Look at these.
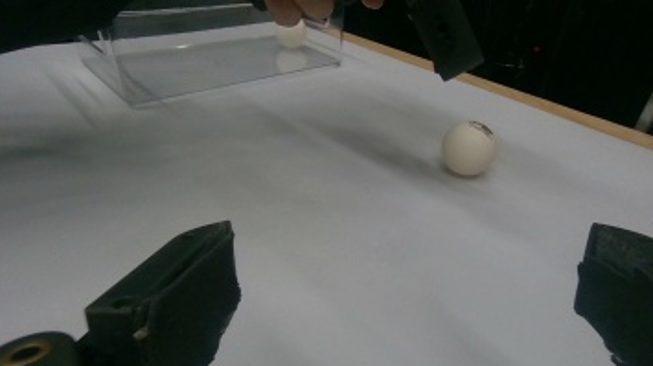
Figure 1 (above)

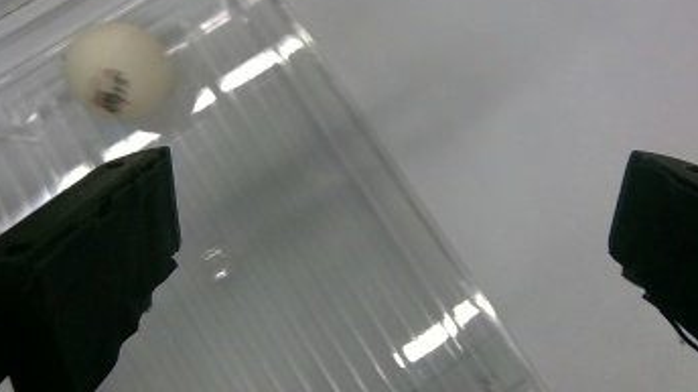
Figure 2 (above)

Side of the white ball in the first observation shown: right.
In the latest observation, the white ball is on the left.
